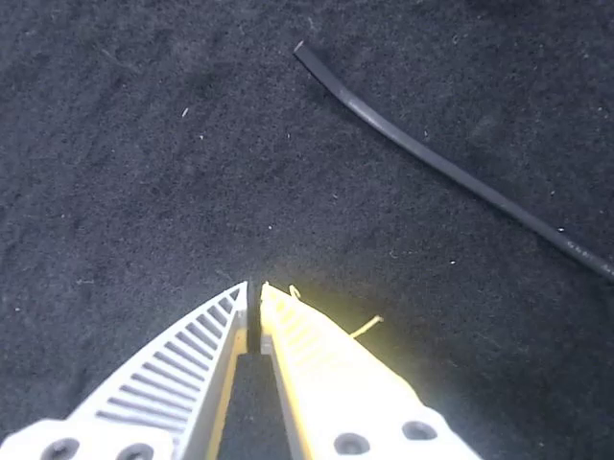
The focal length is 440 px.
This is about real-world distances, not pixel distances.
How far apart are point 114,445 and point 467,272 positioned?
99 millimetres

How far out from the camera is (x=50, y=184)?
14.0 cm

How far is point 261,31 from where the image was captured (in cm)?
13.8

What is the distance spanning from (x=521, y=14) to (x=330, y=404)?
0.12 metres

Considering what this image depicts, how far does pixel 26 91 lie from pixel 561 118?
167mm

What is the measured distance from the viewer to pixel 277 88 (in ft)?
0.45

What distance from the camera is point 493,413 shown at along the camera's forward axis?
12.2 cm

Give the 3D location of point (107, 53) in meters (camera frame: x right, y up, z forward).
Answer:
(-0.061, 0.055, 0.142)

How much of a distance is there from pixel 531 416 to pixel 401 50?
0.11 m

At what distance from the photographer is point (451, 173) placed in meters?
0.13

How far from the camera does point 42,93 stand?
0.14 metres

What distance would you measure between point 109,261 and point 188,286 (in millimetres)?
26

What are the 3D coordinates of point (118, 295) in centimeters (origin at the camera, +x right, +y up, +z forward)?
(-5.5, -2.2, 13.5)

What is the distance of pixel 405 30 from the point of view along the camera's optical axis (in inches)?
5.26

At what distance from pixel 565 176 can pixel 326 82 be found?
7.4cm

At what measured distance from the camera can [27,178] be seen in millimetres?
141

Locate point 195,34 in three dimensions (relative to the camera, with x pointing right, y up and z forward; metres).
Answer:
(-0.032, 0.061, 0.140)

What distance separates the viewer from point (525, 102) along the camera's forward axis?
128 mm
